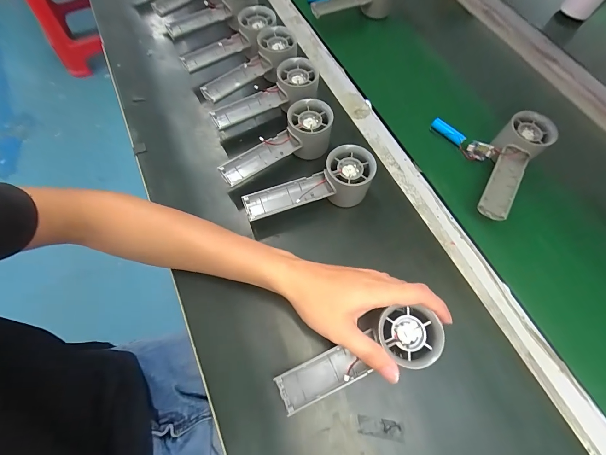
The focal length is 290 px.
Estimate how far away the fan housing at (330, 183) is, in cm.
36.1
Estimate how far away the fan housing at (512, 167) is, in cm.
38.7
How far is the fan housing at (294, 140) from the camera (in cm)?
38.2
